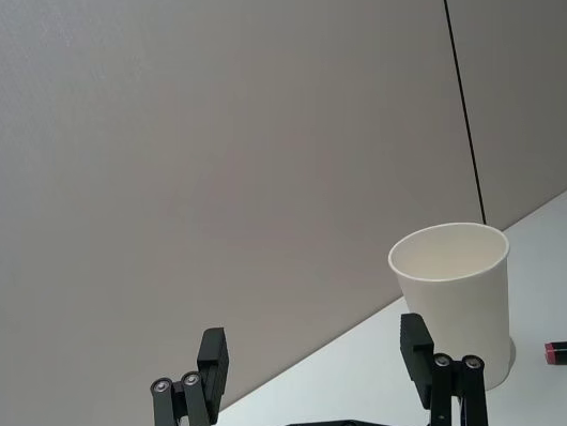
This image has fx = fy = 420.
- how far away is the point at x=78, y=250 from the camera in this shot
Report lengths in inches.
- Around 12.7 in.
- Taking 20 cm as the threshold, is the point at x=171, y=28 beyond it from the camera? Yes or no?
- Yes
